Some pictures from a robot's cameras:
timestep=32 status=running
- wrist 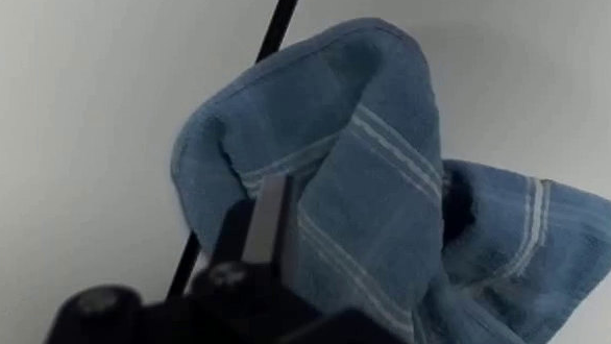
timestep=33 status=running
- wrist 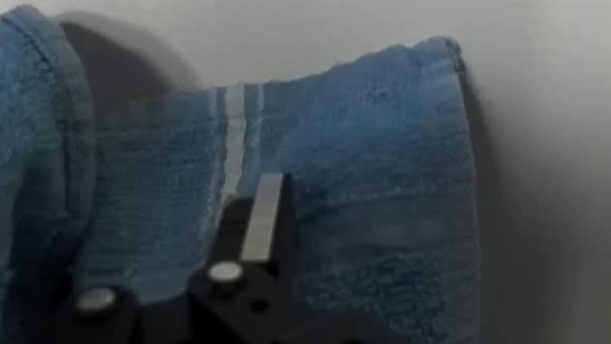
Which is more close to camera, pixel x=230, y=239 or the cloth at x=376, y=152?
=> pixel x=230, y=239
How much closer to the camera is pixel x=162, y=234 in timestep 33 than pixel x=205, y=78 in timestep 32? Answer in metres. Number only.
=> 0.201
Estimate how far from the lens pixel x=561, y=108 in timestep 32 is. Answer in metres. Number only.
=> 0.397
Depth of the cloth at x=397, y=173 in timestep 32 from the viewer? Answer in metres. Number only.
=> 0.313
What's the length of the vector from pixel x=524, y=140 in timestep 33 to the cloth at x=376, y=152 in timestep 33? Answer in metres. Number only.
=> 0.047
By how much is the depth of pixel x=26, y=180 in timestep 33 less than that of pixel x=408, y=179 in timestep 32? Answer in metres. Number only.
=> 0.157
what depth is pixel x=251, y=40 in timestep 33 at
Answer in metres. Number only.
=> 0.194
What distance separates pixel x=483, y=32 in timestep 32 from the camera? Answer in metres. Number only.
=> 0.385
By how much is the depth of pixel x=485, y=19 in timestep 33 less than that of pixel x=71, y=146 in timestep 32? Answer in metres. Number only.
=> 0.196
